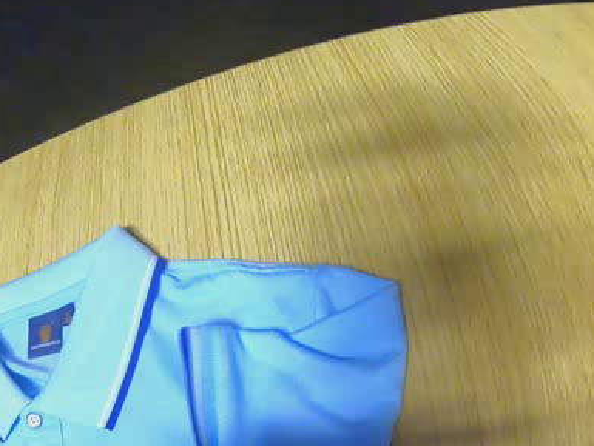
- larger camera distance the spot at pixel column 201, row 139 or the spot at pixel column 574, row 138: the spot at pixel column 201, row 139
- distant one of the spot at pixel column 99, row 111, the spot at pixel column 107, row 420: the spot at pixel column 99, row 111
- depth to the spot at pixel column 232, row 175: 0.292 meters
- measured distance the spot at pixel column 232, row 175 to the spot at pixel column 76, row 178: 0.124 meters
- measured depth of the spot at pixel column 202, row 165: 0.302 meters
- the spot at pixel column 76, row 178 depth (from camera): 0.329 meters
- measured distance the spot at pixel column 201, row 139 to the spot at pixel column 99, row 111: 0.097 meters
